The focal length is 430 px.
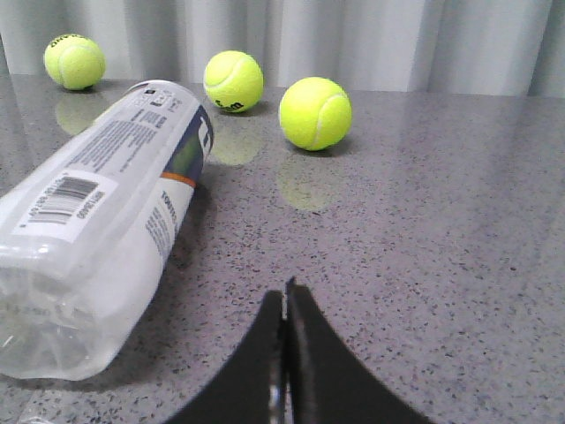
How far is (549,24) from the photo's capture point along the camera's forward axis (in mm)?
605

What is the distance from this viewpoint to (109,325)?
0.523ft

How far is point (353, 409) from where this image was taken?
6.3 centimetres

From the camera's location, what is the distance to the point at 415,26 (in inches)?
23.04

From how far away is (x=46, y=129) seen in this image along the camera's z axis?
424 mm

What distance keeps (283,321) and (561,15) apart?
2.261 ft

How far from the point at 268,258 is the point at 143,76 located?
459mm

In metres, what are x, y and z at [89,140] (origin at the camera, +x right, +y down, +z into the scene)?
(-0.093, -0.030, 0.213)

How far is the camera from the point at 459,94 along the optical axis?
624 mm

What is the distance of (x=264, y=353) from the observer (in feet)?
0.266

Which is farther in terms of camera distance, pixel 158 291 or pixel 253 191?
pixel 253 191

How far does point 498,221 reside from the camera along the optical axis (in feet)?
1.002

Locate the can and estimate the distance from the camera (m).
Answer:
(101,212), 0.172 m

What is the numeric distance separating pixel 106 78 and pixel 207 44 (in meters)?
0.152

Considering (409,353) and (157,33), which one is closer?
(409,353)

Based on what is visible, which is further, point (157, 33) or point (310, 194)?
point (157, 33)

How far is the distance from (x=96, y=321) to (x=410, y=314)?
14.6 centimetres

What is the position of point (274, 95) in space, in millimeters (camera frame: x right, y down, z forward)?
(-7, -140, 573)
